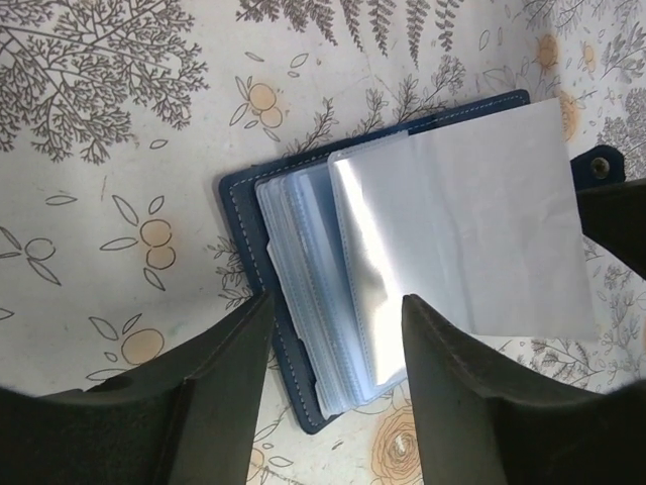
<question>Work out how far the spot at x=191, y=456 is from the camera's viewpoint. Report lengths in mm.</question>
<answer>approximately 71 mm</answer>
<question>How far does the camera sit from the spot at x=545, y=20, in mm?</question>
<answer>approximately 241 mm</answer>
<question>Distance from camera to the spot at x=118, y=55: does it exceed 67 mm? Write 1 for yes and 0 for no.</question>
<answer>1</answer>
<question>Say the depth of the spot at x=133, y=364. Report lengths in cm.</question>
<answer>approximately 14.0 cm</answer>
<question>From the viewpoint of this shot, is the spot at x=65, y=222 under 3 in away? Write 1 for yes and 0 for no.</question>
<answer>0</answer>
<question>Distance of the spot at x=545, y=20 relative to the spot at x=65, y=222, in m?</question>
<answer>approximately 0.261 m</answer>
